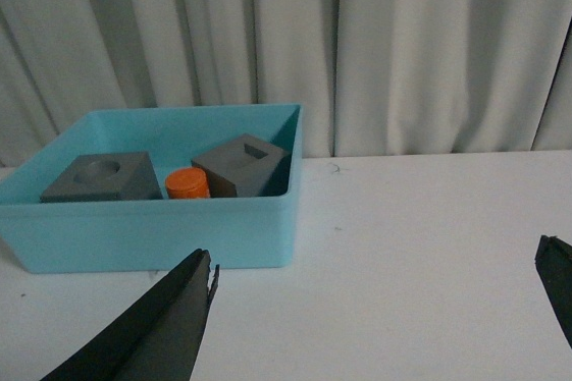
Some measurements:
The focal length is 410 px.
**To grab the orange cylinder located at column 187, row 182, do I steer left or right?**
left

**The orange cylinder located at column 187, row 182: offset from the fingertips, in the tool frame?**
16.3 cm left, then 17.8 cm down, then 30.4 cm forward

